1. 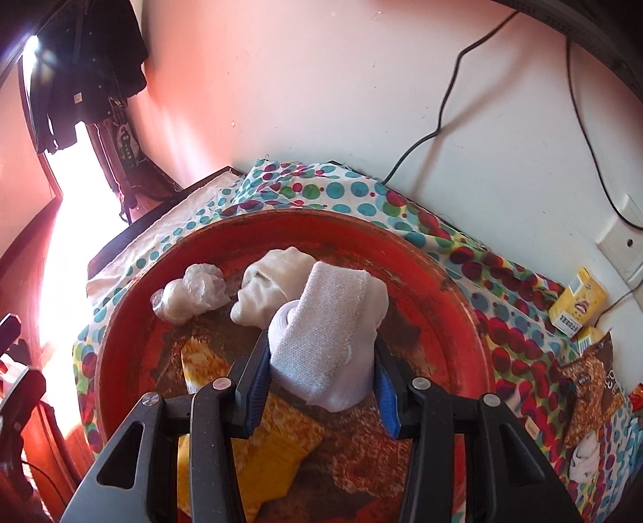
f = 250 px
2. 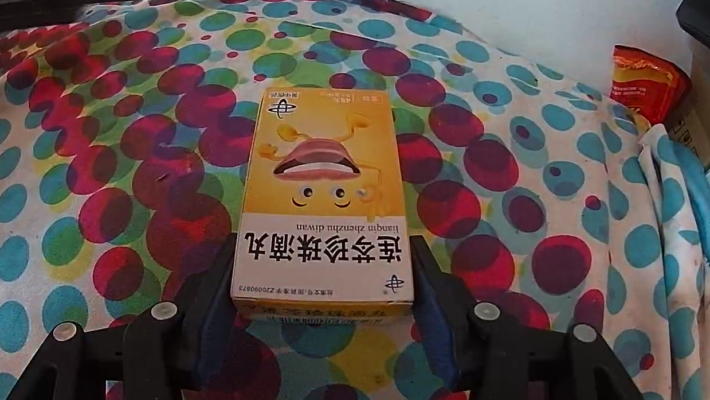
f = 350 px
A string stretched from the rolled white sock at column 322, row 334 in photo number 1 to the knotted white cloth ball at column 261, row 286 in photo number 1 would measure 0.10 meters.
